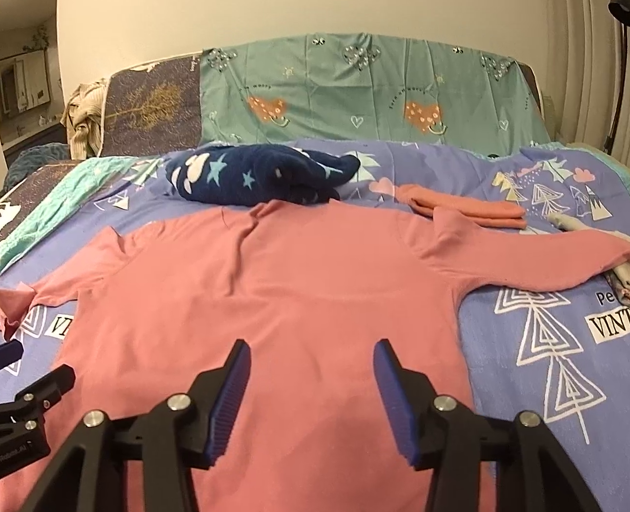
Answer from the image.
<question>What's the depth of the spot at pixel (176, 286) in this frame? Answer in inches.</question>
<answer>11.6 in</answer>
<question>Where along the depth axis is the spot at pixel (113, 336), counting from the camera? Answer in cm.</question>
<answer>23.4 cm</answer>
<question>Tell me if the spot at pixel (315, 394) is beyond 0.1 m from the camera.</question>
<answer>yes</answer>
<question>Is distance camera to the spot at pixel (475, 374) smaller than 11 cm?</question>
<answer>no</answer>
